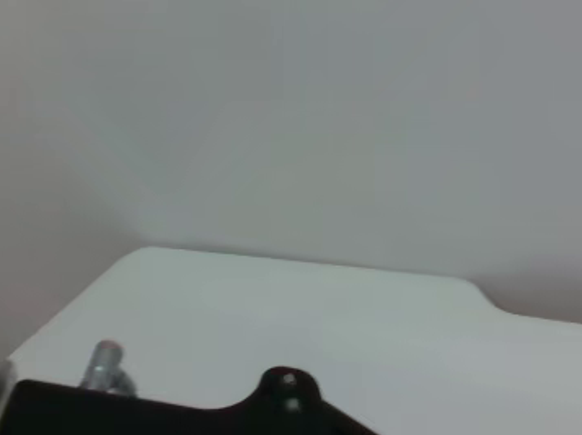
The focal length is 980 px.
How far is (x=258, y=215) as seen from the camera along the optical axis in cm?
70.1

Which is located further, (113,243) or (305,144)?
(113,243)

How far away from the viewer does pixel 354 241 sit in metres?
0.655

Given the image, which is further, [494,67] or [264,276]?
[264,276]

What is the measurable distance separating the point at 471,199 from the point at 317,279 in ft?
0.532

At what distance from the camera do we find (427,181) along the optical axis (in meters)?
0.572

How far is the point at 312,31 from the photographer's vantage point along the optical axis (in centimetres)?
54.3

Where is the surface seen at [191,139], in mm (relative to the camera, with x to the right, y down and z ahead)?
(-69, -55, 685)

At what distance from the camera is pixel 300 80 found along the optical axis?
0.577 metres

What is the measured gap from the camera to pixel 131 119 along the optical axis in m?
0.712

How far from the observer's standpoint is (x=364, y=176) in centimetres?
60.3

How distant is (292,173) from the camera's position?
64.4 centimetres

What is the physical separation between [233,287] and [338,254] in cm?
9.3

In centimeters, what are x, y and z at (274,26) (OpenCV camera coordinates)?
(-0.9, -10.9, 55.7)

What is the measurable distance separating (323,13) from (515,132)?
0.120 metres

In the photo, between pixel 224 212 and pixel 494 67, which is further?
pixel 224 212

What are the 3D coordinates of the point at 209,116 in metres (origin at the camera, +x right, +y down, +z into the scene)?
(-0.054, -0.067, 0.654)

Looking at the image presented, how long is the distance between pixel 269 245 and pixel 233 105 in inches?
5.16

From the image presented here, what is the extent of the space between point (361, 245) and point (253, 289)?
0.101 m

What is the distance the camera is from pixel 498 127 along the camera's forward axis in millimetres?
510

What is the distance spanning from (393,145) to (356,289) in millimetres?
127
